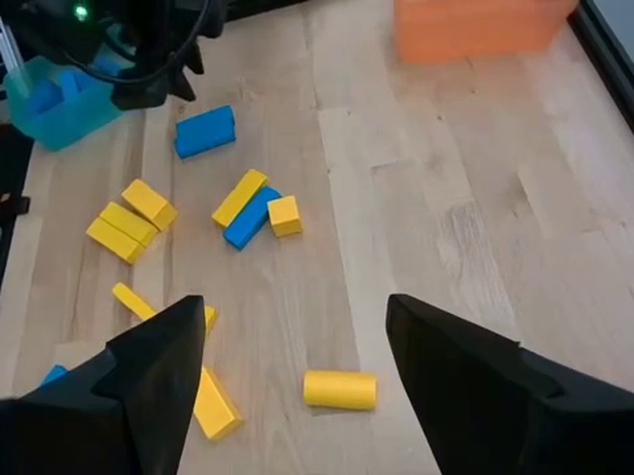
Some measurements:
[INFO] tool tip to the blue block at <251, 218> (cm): 36.0
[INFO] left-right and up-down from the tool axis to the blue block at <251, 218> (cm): 1.8 left / 8.7 down
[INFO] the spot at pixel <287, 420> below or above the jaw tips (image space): below
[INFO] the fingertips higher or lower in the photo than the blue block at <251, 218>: lower
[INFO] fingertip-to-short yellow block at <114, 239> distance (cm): 43.0
